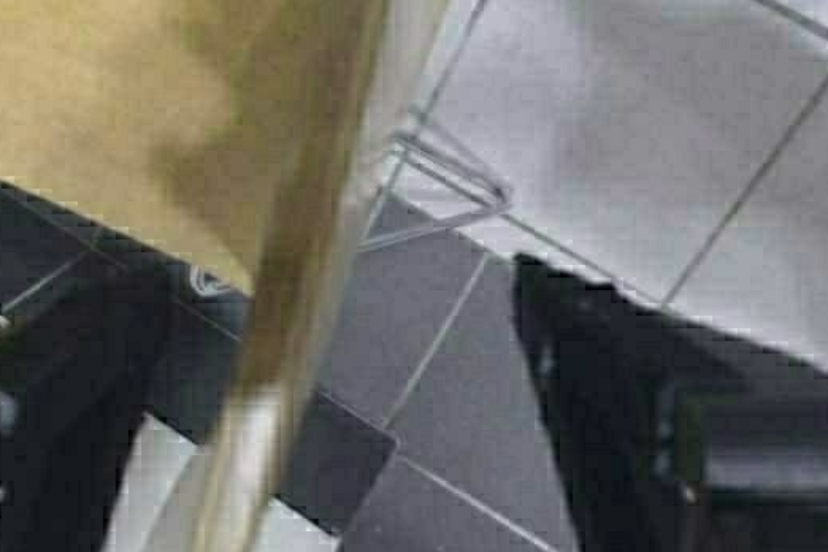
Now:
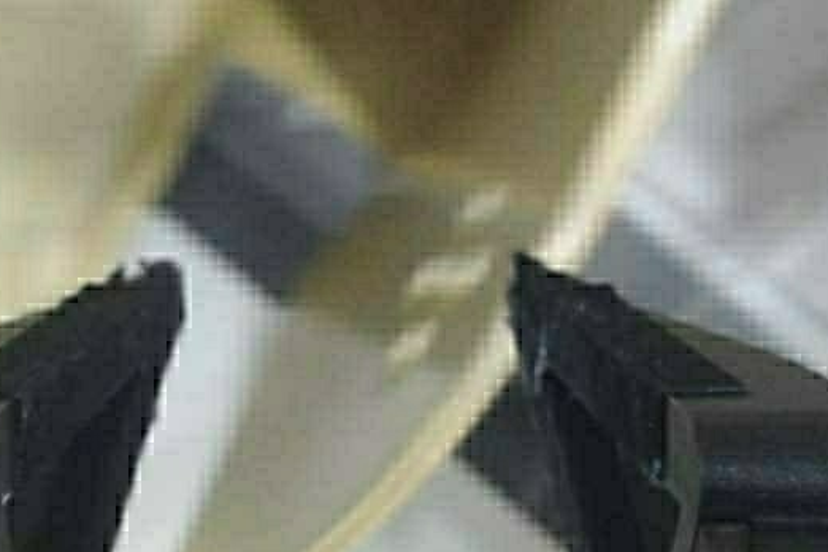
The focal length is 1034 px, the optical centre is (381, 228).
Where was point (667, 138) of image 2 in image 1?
[482, 125]
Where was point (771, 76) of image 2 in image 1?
[568, 38]
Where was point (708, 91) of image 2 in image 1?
[510, 66]
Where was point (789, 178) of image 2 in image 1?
[613, 145]
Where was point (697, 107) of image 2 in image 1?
[504, 86]
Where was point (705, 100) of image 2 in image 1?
[510, 77]
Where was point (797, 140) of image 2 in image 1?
[610, 101]
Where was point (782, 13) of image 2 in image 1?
out of view
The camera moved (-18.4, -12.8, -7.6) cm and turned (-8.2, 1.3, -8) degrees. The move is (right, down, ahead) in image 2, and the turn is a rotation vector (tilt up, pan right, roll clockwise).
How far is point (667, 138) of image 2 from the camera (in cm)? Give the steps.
Same point in image 1: (482, 125)
Lens distortion: small
Corrected for the turn = (482, 125) rotated by (8.2, -1.3, 8) degrees = (485, -13)
Disparity in x = 485 - 667 = -182 px
Pixels from centre = 485 - 381 = 104 px
Depth = (focal length × move right - pixels from centre × move ahead) / disparity = (1034 × (-18.4) - 104 × (-7.6)) / (-182) = (-19025.6 - (-790.4)) / (-182) = -18235.2 / (-182) = 100.2 cm
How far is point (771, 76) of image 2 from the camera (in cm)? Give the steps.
Same point in image 1: (568, 38)
Lens distortion: small
Corrected for the turn = (568, 38) rotated by (8.2, -1.3, 8) degrees = (586, -91)
Disparity in x = 586 - 771 = -185 px
Pixels from centre = 586 - 381 = 205 px
Depth = (focal length × move right - pixels from centre × move ahead) / disparity = (1034 × (-18.4) - 205 × (-7.6)) / (-185) = (-19025.6 - (-1558)) / (-185) = -17467.6 / (-185) = 94.4 cm
